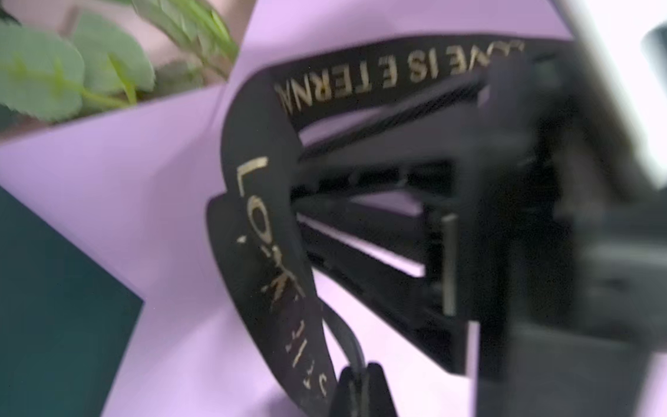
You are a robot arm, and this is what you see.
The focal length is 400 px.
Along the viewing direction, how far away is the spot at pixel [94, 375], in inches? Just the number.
7.0
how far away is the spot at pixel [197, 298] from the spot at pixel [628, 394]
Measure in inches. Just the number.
5.7
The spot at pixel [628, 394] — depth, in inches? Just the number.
3.0
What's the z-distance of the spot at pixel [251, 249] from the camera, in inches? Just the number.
6.0
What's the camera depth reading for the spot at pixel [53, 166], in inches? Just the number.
6.2
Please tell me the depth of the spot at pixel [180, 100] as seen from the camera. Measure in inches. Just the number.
6.2
